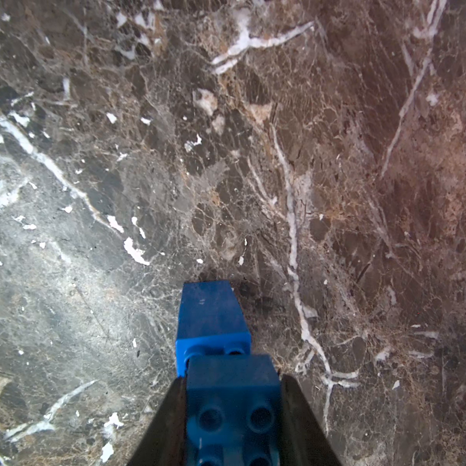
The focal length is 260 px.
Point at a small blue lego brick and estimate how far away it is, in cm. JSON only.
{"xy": [214, 331], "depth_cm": 11.6}
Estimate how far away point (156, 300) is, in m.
0.181
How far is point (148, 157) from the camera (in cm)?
16.7
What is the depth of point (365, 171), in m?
0.188
